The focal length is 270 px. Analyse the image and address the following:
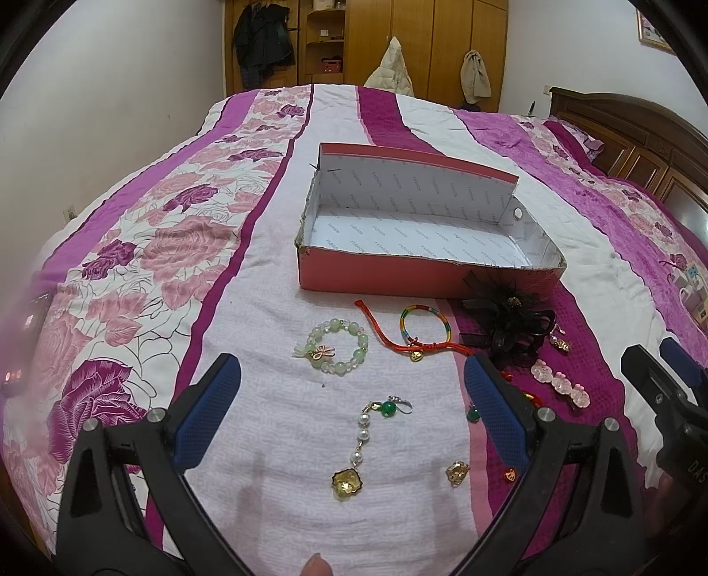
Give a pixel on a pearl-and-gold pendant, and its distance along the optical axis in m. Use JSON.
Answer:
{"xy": [361, 439], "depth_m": 0.144}

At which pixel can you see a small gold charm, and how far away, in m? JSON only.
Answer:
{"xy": [457, 472], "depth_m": 0.126}

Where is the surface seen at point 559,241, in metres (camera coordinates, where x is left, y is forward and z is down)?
(-0.326, 0.325, -0.064)

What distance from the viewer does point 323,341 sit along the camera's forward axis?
0.640 feet

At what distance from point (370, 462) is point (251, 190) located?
363 mm

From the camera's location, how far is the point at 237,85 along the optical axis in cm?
229.9

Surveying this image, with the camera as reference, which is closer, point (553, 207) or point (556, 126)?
point (553, 207)

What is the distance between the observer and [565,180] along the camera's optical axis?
2.104 ft

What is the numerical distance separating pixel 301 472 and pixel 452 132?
1106 millimetres

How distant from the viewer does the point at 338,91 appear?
99.1 cm

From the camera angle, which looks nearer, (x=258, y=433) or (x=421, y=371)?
(x=258, y=433)

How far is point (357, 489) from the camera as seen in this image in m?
0.121

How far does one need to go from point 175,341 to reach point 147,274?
0.114 m

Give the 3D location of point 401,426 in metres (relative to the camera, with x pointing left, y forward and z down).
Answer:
(-0.032, 0.151, 0.090)

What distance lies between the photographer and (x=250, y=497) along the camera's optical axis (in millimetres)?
111

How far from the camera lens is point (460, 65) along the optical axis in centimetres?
179.5

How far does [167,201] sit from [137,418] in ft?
1.117

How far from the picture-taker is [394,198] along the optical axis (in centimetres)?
34.2

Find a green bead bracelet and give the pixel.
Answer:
(339, 346)

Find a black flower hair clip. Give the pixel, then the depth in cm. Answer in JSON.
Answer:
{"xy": [509, 321], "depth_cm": 18.0}

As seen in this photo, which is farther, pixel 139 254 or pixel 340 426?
pixel 139 254

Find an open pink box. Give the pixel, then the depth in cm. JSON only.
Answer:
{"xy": [381, 273], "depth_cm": 21.4}
